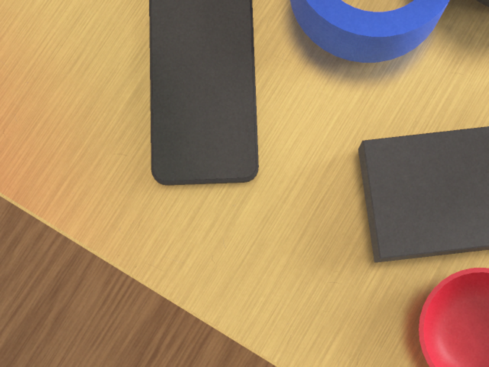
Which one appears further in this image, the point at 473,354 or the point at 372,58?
the point at 372,58

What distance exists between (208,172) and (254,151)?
0.033 meters

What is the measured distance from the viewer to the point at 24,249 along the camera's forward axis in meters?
1.197

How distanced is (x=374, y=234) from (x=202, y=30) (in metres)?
0.182

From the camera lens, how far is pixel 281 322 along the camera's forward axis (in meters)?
0.535

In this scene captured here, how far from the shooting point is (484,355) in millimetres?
525

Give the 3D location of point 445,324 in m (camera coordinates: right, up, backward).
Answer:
(0.129, -0.091, -0.529)

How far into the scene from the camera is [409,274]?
1.771 feet

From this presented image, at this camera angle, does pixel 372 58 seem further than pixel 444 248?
Yes

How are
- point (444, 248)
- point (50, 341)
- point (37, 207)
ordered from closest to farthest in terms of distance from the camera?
1. point (444, 248)
2. point (37, 207)
3. point (50, 341)

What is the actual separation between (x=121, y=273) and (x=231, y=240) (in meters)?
0.671

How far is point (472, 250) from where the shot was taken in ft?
1.747

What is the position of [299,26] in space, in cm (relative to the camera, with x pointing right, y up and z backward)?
(3.8, 11.0, -57.5)

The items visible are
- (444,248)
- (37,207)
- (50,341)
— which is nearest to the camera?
(444,248)

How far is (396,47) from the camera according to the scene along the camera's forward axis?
1.790 ft

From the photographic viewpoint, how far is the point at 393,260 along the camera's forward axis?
0.539 metres

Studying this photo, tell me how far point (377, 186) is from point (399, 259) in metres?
0.052

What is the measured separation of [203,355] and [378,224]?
2.273ft

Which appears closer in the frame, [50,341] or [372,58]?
[372,58]

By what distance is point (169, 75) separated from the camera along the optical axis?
0.561m

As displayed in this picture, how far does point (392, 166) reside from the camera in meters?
0.529

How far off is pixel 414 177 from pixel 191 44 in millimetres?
176

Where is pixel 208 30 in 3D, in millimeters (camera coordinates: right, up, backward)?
(-24, 106, -567)
